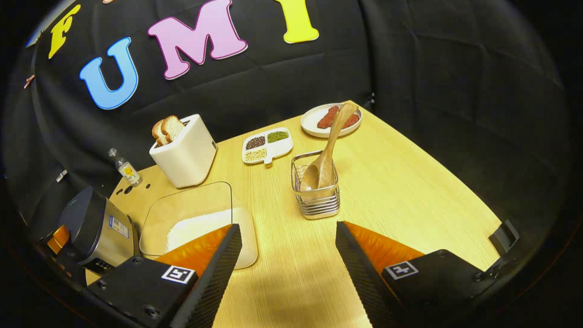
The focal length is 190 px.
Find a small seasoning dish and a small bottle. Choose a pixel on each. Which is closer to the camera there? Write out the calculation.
Small seasoning dish: pixel (267, 144), depth ≈ 59.9 cm
Small bottle: pixel (123, 165), depth ≈ 53.0 cm
Comparison: 53.0 < 59.9
Answer: small bottle
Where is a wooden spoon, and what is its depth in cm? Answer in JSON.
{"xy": [317, 174], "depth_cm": 33.1}
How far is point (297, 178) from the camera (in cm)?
34.4
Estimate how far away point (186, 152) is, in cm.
47.6
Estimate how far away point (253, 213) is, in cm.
38.1
